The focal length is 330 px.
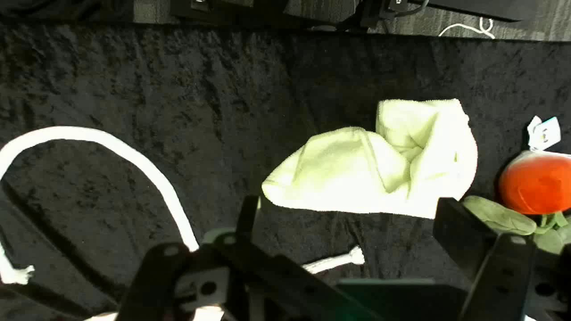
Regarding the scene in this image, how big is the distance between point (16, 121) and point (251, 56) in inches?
10.28

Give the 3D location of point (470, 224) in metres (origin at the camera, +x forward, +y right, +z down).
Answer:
(0.130, 0.073, 0.025)

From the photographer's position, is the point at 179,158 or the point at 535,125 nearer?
the point at 179,158

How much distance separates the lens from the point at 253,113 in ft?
1.227

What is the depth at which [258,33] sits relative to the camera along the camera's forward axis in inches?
13.97

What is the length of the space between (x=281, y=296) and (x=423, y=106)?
0.322m

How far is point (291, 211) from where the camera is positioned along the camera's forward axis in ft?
1.327

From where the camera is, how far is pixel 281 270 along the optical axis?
91 mm

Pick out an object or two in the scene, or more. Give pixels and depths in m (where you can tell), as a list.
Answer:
- rope (134,157)
- green cloth (368,175): 0.337 m

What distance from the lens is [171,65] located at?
0.353m

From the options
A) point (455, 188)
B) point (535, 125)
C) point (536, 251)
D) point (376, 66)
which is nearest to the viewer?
point (536, 251)

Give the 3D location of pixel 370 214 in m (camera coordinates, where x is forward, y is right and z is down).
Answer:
(0.418, 0.107, 0.066)

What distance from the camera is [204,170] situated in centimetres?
38.3

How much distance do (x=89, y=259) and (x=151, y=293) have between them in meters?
0.373

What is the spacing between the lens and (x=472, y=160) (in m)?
0.349

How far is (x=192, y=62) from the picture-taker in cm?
35.5

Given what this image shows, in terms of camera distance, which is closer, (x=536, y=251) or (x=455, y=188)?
(x=536, y=251)

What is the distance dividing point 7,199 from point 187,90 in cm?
23.5
